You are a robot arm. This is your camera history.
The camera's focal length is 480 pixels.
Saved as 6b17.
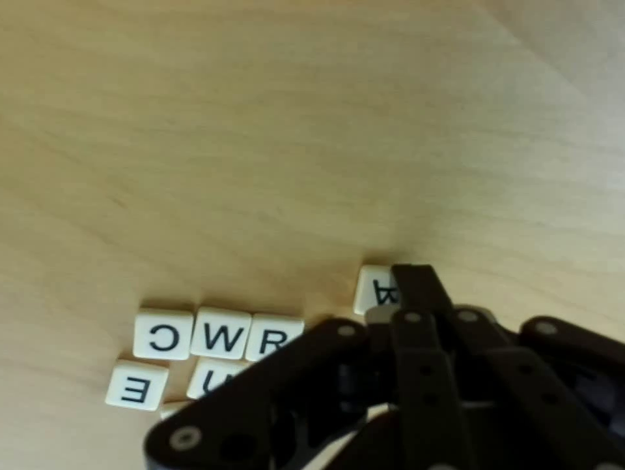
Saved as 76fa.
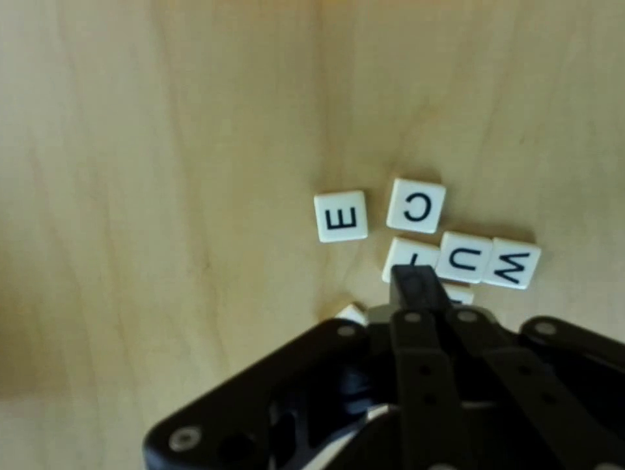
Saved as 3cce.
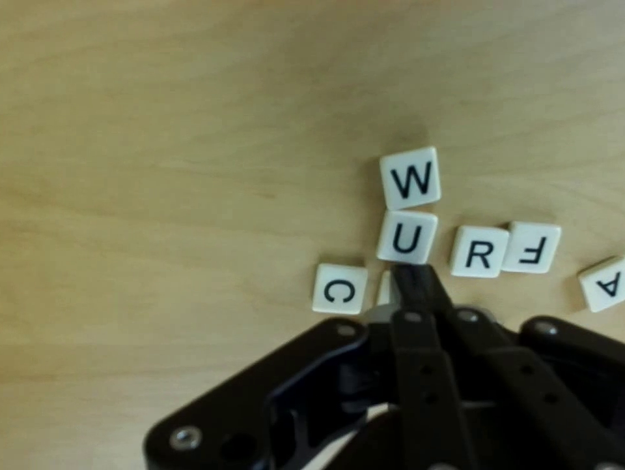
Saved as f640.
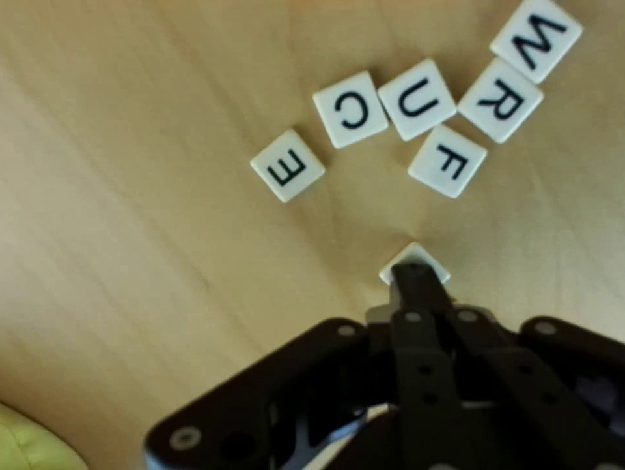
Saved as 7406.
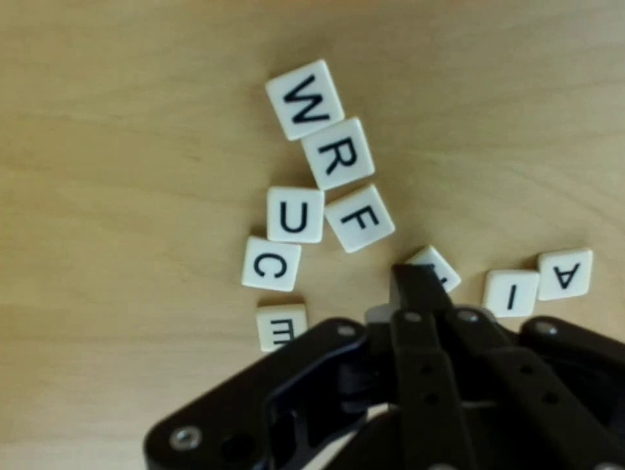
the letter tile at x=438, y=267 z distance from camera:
169 mm
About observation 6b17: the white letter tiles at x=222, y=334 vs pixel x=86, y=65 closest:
pixel x=86, y=65
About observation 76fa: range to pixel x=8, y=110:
173 mm
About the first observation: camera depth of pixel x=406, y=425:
79 mm
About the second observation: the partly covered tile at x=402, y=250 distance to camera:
182 mm
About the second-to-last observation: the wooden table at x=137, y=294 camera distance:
189 mm
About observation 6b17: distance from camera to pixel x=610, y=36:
145 mm
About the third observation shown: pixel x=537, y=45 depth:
146 mm
